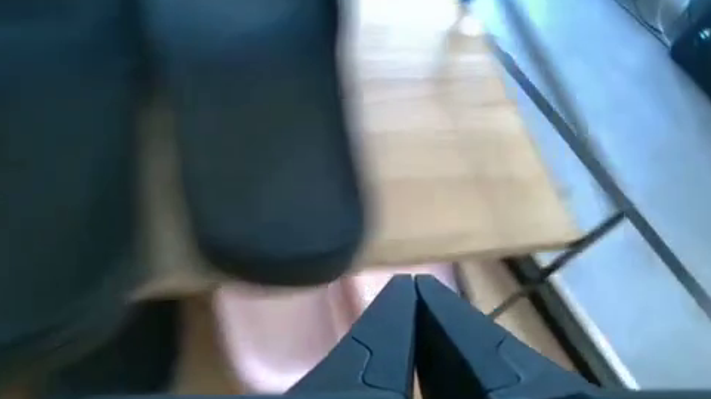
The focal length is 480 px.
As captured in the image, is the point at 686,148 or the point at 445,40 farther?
the point at 686,148

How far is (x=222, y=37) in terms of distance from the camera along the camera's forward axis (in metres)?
0.231

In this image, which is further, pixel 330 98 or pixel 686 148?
pixel 686 148

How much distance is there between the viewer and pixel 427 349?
3.36 inches

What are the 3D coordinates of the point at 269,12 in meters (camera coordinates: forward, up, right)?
(0.247, 0.095, -0.043)

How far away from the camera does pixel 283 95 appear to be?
0.226 metres

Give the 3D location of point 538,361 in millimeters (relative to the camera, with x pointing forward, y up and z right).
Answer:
(65, -22, 25)

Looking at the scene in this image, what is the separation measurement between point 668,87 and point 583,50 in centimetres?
42.6

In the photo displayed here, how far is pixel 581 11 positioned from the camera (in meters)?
2.309

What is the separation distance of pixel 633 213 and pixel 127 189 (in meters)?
1.816

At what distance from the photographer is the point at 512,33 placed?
6.822ft

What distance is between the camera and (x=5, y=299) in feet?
0.535

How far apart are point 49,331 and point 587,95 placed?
2.134 meters

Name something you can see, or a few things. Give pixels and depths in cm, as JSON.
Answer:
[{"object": "pink slide", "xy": [278, 333], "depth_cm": 30.9}]

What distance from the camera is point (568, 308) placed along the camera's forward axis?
0.381m

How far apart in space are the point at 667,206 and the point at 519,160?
178.0 centimetres

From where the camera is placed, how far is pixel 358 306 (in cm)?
32.7

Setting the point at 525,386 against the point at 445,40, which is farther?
the point at 445,40
